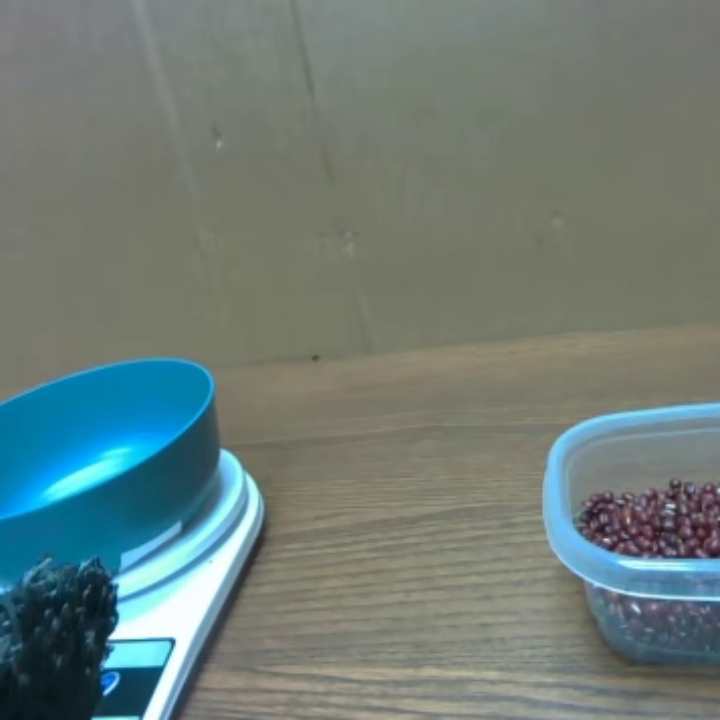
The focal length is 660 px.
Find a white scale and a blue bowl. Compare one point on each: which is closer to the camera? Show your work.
White scale: pixel (182, 571), depth ≈ 35.6 cm
Blue bowl: pixel (69, 472), depth ≈ 42.7 cm
Comparison: 35.6 < 42.7
Closer: white scale
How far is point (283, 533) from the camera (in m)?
0.417
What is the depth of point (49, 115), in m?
0.591
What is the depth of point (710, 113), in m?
0.519
